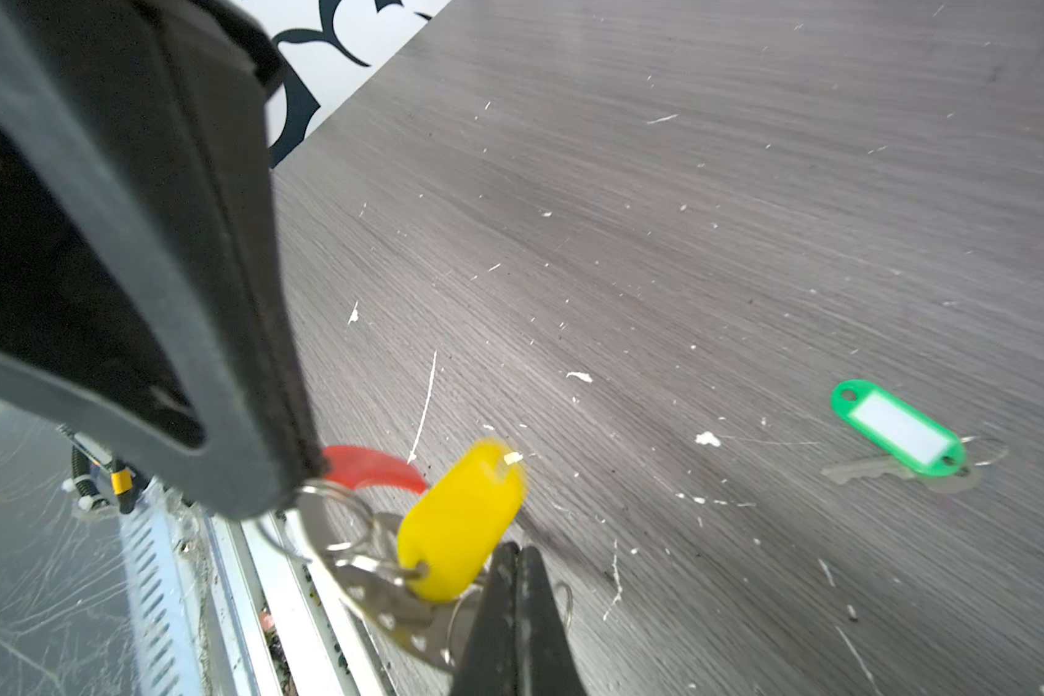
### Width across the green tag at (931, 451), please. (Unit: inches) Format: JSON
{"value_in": 0.9}

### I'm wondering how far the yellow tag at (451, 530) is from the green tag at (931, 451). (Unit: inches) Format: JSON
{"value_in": 7.9}

